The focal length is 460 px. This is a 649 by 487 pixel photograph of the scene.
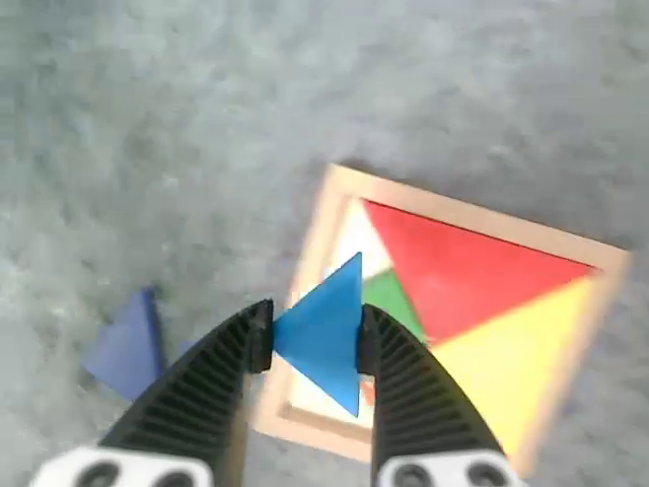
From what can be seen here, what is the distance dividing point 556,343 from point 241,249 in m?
0.15

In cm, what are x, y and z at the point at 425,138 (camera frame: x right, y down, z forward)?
(4.6, -4.3, 20.1)

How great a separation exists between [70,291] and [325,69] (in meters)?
0.16

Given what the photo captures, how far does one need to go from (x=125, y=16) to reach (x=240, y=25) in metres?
0.05

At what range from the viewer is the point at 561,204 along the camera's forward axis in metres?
0.20

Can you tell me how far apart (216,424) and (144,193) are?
0.16 m

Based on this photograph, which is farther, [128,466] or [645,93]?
[645,93]

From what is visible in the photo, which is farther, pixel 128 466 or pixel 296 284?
pixel 296 284

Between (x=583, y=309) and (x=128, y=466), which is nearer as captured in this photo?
(x=128, y=466)

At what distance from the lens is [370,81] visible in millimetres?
199

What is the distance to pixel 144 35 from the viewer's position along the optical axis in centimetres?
20.6

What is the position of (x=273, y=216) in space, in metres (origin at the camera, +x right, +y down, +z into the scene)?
(-0.021, -0.010, 0.213)

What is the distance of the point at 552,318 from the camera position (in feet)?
0.66

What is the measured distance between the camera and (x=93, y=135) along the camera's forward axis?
0.21 metres

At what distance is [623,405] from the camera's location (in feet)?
0.69

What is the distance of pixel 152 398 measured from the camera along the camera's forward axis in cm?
8.8

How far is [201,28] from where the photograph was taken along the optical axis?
20.1cm
